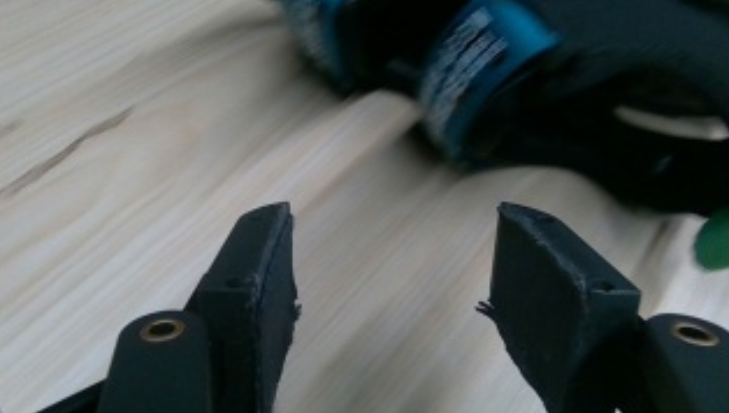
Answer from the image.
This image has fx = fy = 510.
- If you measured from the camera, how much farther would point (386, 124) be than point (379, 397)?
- 0.05 m
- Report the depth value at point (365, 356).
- 0.14 m
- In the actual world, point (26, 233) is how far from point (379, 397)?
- 0.12 m
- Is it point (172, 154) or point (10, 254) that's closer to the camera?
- Point (10, 254)
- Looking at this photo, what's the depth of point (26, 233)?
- 0.15 m
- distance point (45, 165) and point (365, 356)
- 0.12 m
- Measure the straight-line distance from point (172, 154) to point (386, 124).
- 0.08 m
